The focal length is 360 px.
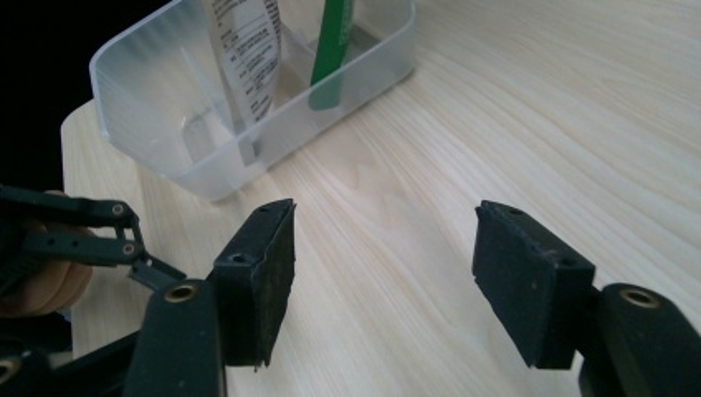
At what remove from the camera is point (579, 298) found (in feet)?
0.226

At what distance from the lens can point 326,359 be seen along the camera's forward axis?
20.6 cm

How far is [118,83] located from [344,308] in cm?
26.0

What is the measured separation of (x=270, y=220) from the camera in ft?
0.296

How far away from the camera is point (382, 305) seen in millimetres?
214

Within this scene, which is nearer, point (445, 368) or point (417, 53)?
point (445, 368)

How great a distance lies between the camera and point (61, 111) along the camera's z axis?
2.768ft

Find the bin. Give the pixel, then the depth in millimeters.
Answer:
(151, 108), 326 millimeters

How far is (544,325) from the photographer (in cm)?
7.2

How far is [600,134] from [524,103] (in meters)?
0.053

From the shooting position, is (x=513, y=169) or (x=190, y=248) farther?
(x=190, y=248)

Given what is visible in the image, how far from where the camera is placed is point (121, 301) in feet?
0.886

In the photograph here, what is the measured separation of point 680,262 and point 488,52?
199mm

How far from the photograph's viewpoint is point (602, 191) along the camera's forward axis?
21.0 centimetres

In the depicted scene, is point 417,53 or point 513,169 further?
point 417,53

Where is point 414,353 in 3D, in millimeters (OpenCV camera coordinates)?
(35, 84, 195)

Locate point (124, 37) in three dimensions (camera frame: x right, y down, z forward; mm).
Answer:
(-186, -133, 294)

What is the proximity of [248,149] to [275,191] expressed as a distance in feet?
0.130
